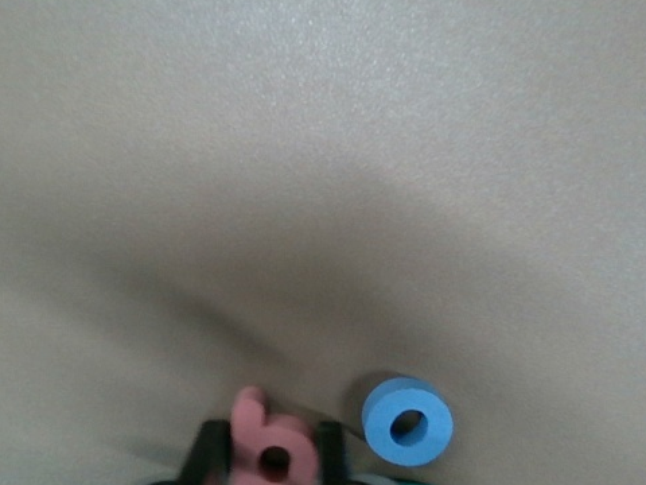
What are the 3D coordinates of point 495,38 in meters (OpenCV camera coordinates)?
(0.044, -0.052, 0.135)

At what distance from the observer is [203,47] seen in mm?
133

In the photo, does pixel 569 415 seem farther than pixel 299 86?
Yes

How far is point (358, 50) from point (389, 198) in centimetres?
3.9

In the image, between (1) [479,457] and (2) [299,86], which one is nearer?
(2) [299,86]

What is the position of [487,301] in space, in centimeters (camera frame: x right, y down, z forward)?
(4.6, 1.7, 14.8)

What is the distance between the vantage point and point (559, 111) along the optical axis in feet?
0.457

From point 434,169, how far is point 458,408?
0.232 feet

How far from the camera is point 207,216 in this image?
0.141 metres

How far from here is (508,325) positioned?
0.150 metres

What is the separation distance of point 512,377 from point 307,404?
60 millimetres

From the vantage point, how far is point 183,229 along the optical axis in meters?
0.141

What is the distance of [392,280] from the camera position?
5.75 inches

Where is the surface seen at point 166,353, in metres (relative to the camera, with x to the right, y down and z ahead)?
(-0.045, 0.032, 0.147)

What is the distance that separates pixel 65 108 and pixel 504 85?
0.114 metres

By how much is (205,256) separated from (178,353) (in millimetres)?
30

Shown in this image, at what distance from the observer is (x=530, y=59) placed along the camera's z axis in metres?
0.137

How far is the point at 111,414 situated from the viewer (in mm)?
150

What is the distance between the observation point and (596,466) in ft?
0.523

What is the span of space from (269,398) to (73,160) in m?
0.085
